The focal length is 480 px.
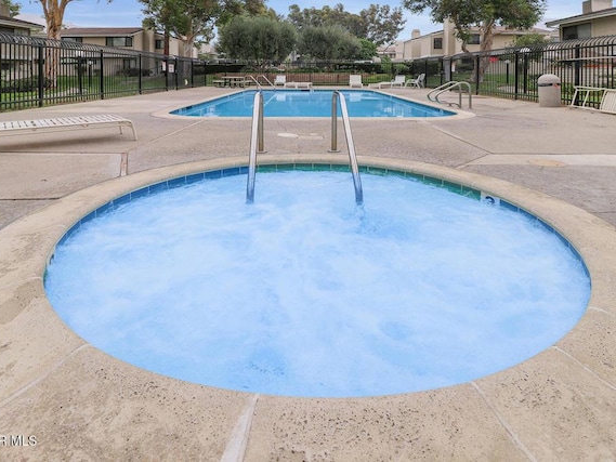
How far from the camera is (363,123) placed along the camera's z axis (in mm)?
9720

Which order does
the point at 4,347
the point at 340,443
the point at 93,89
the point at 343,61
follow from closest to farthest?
the point at 340,443 → the point at 4,347 → the point at 93,89 → the point at 343,61

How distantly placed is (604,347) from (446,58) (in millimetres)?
22763

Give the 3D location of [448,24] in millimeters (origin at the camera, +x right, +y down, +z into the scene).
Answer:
(12955, -19041, 44447)

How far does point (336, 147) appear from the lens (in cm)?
610

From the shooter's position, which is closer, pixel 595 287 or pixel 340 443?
pixel 340 443

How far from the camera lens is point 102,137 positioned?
23.6 ft

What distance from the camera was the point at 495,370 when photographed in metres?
2.32

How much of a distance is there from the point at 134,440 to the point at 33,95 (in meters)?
14.4

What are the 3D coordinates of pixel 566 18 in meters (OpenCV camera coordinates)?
(15.38, -12.61, 28.75)

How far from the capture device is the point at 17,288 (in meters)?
2.28

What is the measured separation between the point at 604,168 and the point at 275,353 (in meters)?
4.54

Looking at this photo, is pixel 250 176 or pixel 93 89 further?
pixel 93 89

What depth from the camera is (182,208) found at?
4.50 meters

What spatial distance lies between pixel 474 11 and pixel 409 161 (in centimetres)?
2853

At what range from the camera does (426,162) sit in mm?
5495

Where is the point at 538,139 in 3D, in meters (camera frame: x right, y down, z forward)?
(3.52, -1.41, 7.39)

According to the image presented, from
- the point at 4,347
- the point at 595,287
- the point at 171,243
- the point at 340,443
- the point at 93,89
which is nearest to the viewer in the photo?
the point at 340,443

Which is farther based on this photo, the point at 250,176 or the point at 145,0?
the point at 145,0

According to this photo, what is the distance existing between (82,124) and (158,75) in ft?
68.1

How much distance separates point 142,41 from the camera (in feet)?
148

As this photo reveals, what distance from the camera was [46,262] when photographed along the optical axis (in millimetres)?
2658

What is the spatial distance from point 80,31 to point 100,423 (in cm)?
5045
